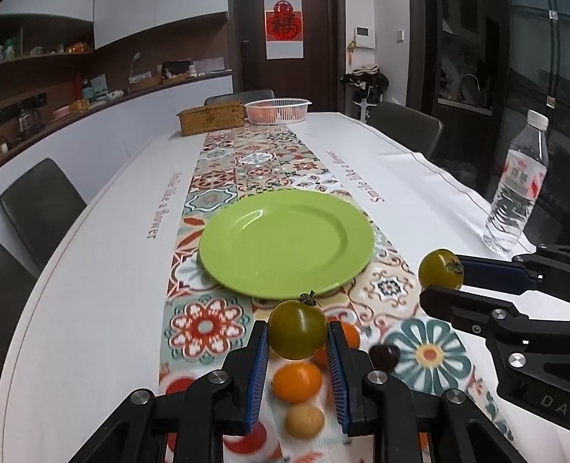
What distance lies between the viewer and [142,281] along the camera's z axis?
297 mm

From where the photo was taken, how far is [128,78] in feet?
5.22

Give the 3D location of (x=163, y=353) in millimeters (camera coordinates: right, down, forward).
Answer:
(-120, 114, 214)

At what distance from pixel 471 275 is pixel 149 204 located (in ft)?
1.73

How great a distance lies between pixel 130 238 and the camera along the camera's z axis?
14.91 inches

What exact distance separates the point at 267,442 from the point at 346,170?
0.51m

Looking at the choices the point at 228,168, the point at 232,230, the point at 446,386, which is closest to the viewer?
the point at 446,386

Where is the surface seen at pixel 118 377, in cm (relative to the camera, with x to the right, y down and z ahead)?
(-16.7, 13.5, 18.8)

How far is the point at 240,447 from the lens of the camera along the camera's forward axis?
0.470 feet

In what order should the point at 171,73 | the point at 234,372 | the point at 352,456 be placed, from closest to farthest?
the point at 234,372 < the point at 352,456 < the point at 171,73

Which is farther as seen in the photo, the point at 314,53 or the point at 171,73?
the point at 314,53

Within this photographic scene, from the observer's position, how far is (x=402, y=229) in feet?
1.17

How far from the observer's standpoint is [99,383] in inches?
7.07

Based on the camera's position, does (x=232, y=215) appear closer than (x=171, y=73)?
Yes

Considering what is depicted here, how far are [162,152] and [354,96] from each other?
5.881ft

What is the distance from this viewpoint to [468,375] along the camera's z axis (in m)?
0.17

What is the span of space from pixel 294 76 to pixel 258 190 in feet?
6.95

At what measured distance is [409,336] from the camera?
214 mm

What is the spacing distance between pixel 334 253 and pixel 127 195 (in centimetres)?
49.3

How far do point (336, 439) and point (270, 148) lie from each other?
0.67m

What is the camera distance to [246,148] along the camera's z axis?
2.311 ft

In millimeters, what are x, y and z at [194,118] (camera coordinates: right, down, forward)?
(-350, -443, 905)

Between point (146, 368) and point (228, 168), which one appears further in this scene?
point (228, 168)
